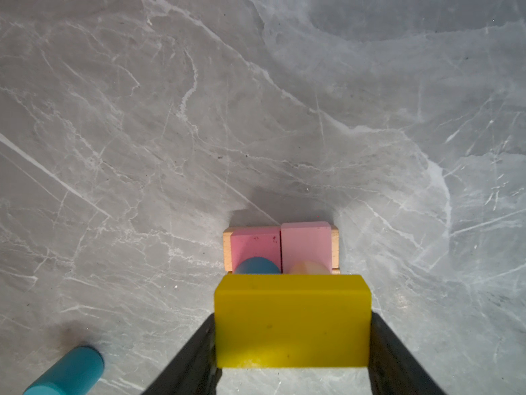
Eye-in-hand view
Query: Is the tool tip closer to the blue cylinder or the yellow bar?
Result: the yellow bar
